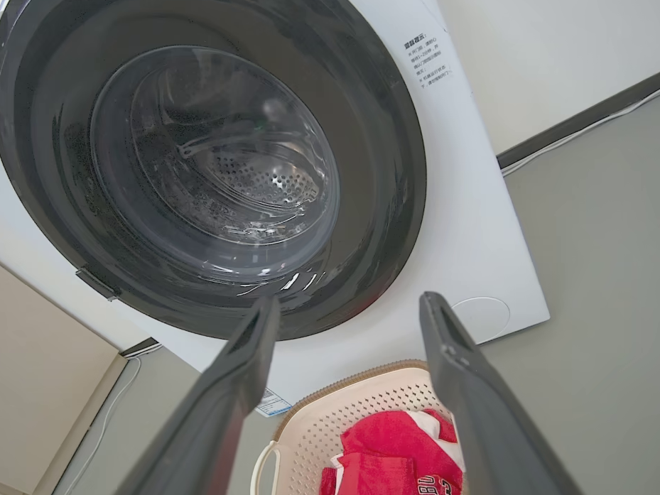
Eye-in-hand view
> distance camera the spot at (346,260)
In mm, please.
501
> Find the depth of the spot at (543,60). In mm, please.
894
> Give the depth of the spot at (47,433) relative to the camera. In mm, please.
1287
